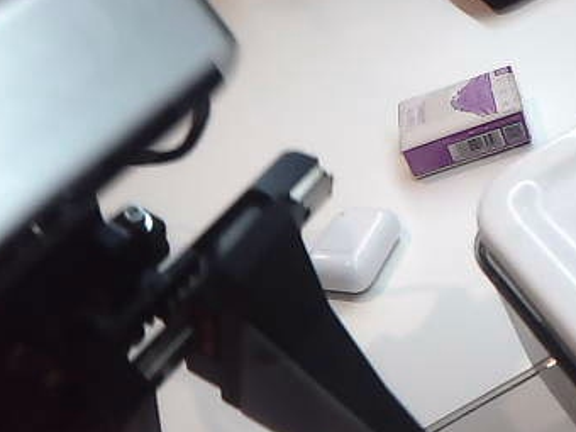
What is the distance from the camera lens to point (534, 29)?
537 mm

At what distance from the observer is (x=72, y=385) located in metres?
0.17

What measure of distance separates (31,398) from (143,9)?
0.09 meters

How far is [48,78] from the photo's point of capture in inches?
4.23

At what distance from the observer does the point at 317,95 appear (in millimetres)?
614

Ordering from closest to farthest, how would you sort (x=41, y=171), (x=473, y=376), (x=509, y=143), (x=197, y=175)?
(x=41, y=171) → (x=473, y=376) → (x=509, y=143) → (x=197, y=175)

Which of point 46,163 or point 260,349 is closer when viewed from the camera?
point 46,163

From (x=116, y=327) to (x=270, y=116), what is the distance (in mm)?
460

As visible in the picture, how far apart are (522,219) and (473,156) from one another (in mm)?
298

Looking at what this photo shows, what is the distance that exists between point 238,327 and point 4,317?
1.84 inches

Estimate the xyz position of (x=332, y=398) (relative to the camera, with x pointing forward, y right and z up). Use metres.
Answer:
(0.168, 0.010, -0.040)

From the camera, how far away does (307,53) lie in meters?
0.68

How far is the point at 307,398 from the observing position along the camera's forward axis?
174 mm

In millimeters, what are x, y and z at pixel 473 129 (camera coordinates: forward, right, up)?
(436, 107, 50)

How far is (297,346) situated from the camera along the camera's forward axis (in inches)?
6.78

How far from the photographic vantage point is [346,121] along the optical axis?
56.3cm

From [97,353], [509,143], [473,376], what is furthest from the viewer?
[509,143]

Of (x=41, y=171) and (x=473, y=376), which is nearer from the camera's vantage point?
(x=41, y=171)

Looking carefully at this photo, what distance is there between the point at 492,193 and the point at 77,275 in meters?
0.09

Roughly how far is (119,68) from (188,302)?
77 millimetres

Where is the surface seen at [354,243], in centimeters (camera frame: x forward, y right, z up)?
(41.2, 3.6, -1.5)

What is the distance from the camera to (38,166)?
4.26 inches

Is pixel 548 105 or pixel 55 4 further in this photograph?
pixel 548 105
